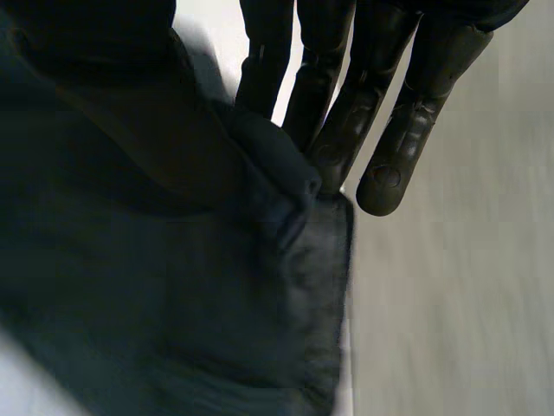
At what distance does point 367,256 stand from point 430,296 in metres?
0.129

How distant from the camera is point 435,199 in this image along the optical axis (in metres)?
0.597

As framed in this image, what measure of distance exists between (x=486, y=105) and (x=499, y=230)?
0.694 ft

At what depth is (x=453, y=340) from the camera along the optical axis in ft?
1.832

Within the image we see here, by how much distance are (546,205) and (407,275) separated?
0.772 feet

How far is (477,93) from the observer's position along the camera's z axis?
58.0cm

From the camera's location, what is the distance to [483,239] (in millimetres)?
551

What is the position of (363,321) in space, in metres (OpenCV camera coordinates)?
(0.170, 0.218, 0.641)

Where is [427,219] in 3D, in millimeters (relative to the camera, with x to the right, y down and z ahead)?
(271, 26, 601)

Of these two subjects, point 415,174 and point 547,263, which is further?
point 415,174

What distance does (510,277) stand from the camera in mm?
526

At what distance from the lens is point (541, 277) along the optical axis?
19.91 inches

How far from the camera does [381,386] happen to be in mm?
611

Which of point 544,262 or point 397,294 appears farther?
point 397,294

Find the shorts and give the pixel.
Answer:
[173,286]

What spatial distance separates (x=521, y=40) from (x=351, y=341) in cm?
59.8

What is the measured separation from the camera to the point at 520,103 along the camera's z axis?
54.4cm
